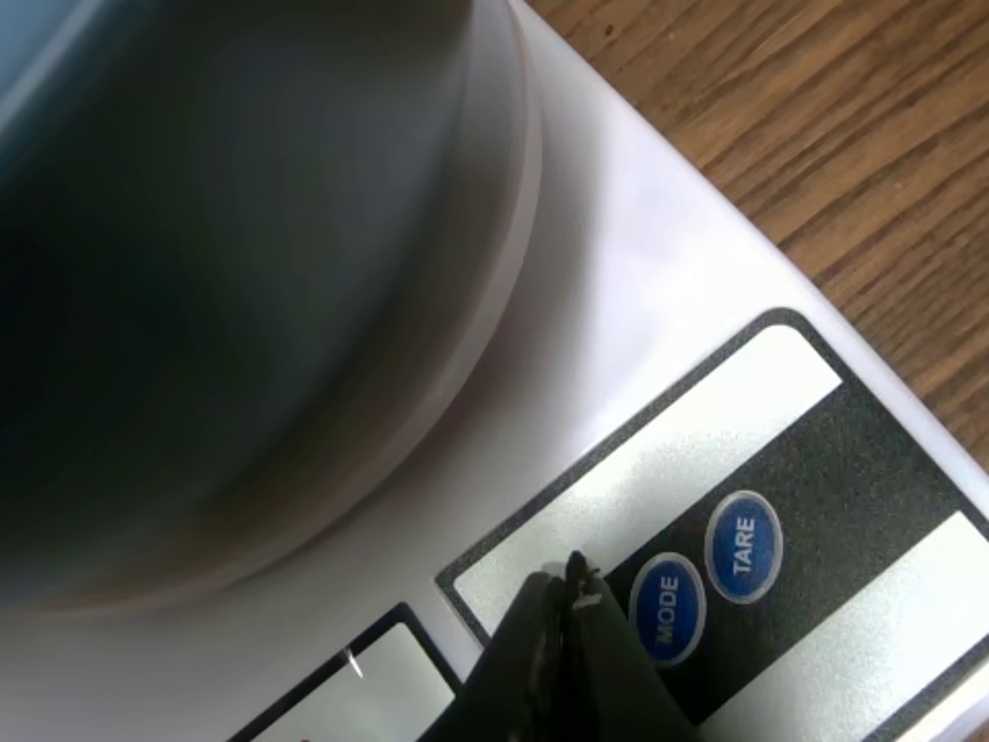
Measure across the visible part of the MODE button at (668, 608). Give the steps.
True size: about 1.6 cm
Opposite edges: (668, 553), (668, 666)
Apparent size = 666 - 553 = 113 px
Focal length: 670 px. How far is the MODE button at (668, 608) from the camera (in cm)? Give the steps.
Depth = focal length * true size / apparent size = 670 * 1.6 / 113 = 9.5 cm
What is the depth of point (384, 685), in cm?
9.8
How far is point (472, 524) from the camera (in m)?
0.10
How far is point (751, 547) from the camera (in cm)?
9.6
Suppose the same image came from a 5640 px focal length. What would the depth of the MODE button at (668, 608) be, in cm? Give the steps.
Depth = focal length * true size / apparent size = 5640 * 1.6 / 113 = 79.9 cm
